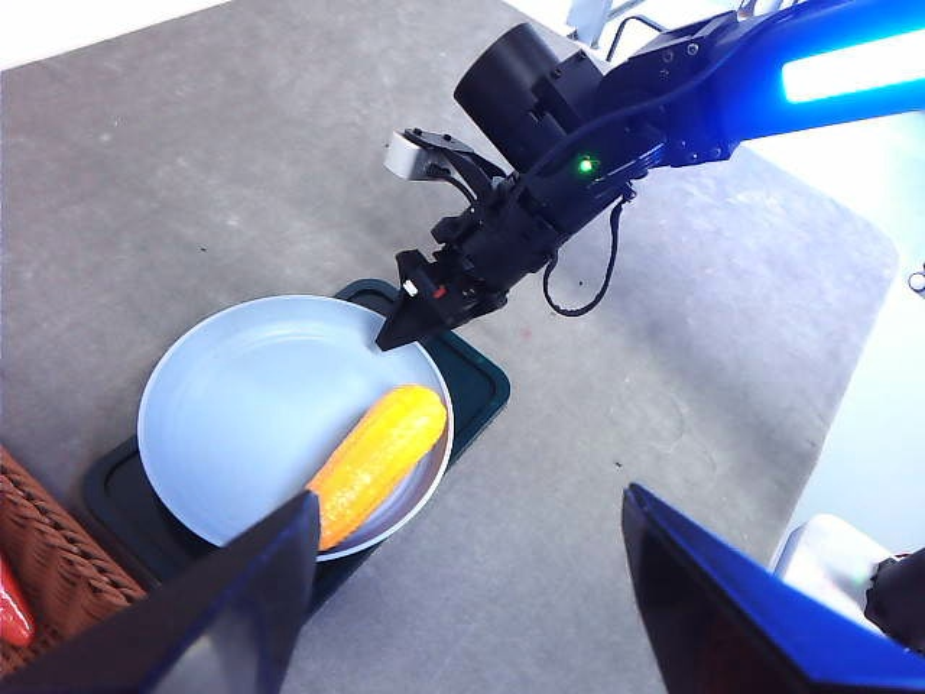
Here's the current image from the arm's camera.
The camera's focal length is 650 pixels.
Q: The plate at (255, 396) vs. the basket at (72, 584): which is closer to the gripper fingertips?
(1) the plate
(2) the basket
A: 2
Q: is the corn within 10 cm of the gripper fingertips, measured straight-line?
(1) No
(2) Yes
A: 1
